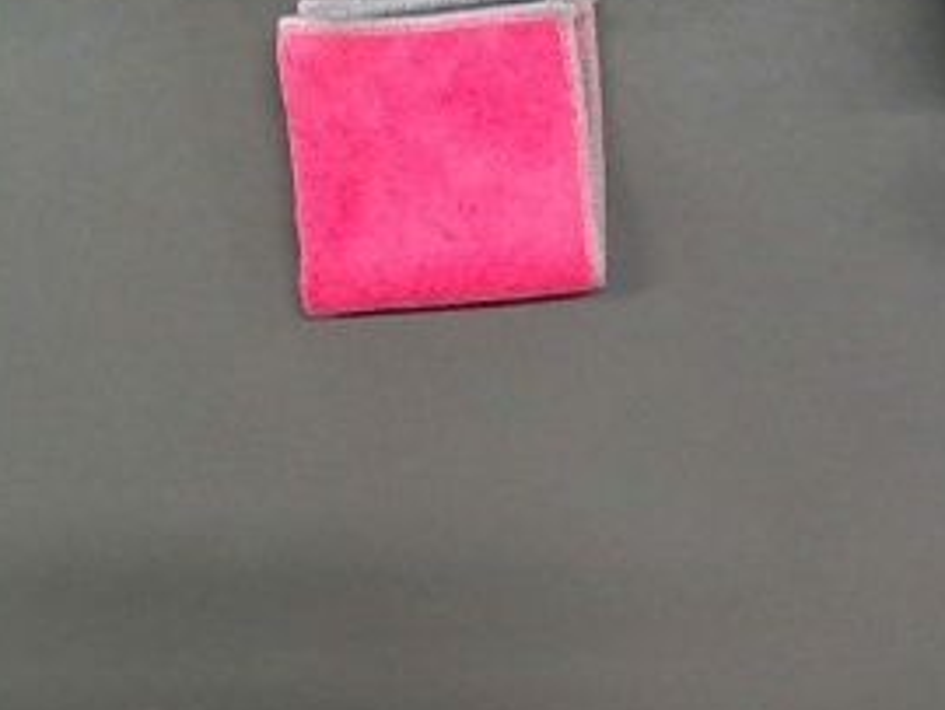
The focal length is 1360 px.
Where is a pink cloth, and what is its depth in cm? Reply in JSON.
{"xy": [442, 117], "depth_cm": 52.5}
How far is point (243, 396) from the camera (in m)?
0.57
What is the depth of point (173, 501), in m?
0.58
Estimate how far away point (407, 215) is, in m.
0.53
